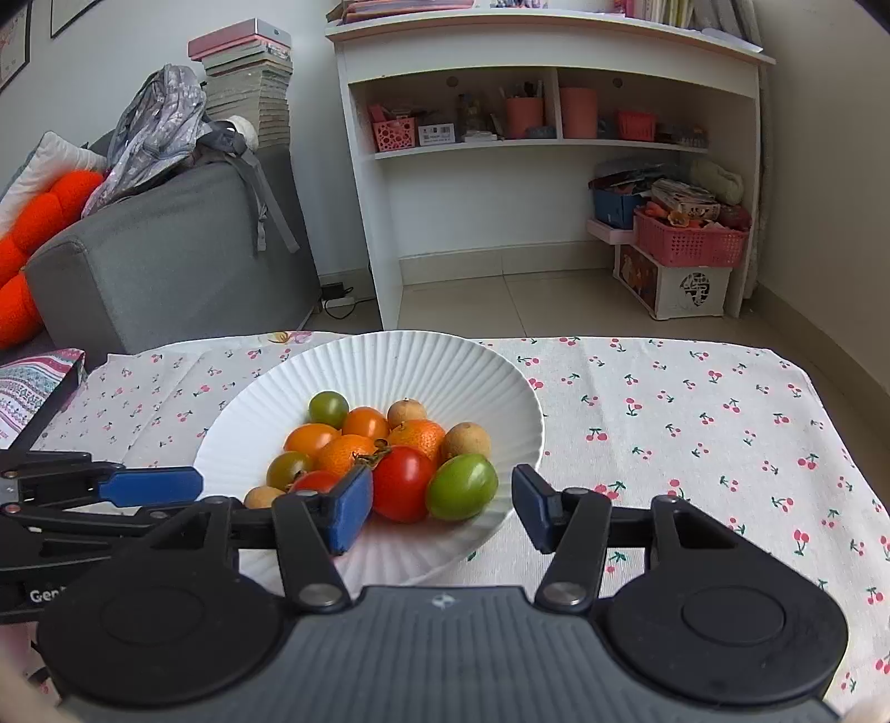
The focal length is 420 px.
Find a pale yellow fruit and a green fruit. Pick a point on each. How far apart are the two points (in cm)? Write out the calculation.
Pale yellow fruit: pixel (465, 437), depth ~ 20.6 cm
Green fruit: pixel (461, 488), depth ~ 17.4 cm
Offset across the image ~ 1.7 cm
Depth offset = 20.6 - 17.4 = 3.2 cm
Distance = sqrt(offset across the image**2 + depth offset**2) = sqrt(1.7**2 + 3.2**2) = 3.6 cm
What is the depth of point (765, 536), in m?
0.16
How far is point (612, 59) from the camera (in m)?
0.60
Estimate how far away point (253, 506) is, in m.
0.18
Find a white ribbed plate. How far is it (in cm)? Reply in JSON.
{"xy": [461, 382], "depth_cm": 27.2}
